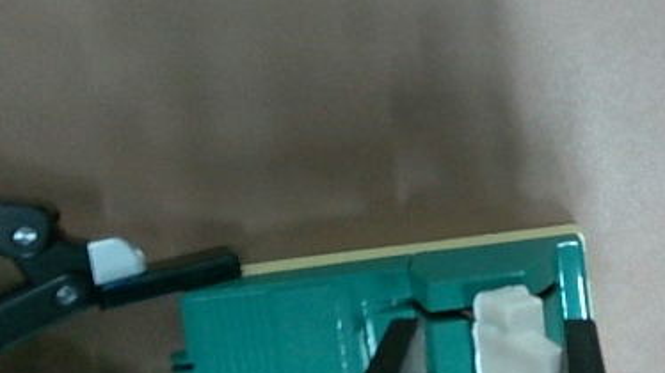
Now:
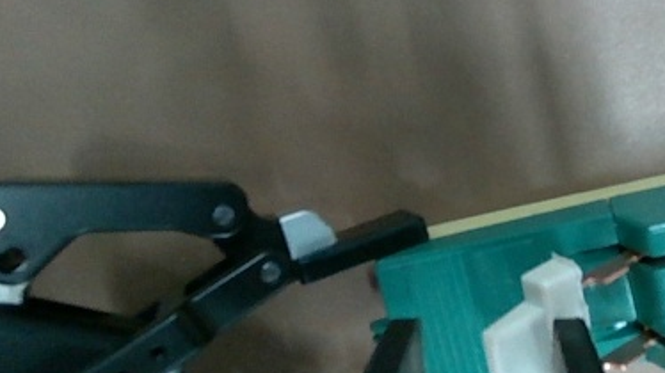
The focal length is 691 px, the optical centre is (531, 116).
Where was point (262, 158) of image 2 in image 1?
[92, 182]
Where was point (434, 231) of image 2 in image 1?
[247, 270]
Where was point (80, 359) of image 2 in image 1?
out of view
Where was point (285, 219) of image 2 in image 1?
[93, 245]
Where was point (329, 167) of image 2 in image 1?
[159, 198]
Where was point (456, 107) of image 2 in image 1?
[288, 153]
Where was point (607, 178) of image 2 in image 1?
[423, 234]
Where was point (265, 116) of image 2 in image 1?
[101, 142]
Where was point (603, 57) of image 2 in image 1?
[431, 122]
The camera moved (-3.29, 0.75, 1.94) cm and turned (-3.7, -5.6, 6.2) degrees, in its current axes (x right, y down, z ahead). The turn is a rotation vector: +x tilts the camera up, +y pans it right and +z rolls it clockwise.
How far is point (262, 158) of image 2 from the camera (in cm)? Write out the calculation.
In image 1: (92, 182)
Lens distortion: small
With the camera's turn undone = (92, 182) rotated by (3.7, 5.6, -6.2) degrees = (190, 176)
Shift in x = 190 - 262 = -72 px
Pixels from centre = 190 - 531 = -341 px
Depth = (focal length * move right - pixels from centre * move ahead) / shift = (691 * (-3.29) - (-341) * 1.94) / (-72) = (-2273.39 - (-661.54)) / (-72) = -1611.85 / (-72) = 22.4 cm
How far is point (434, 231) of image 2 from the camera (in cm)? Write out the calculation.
In image 1: (247, 270)
Lens distortion: small
With the camera's turn undone = (247, 270) rotated by (3.7, 5.6, -6.2) degrees = (341, 244)
Shift in x = 341 - 434 = -93 px
Pixels from centre = 341 - 531 = -190 px
Depth = (focal length * move right - pixels from centre * move ahead) / shift = (691 * (-3.29) - (-190) * 1.94) / (-93) = (-2273.39 - (-368.6)) / (-93) = -1904.79 / (-93) = 20.5 cm
